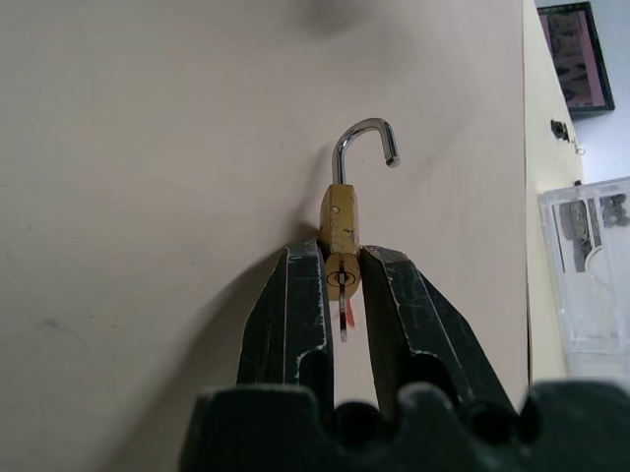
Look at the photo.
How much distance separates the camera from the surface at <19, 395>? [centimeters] Approximately 6.2 cm.
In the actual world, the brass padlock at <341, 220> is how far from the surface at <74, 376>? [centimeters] Approximately 7.0 cm.
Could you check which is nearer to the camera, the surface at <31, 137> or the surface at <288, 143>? The surface at <31, 137>.
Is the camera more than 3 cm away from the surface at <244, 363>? Yes.
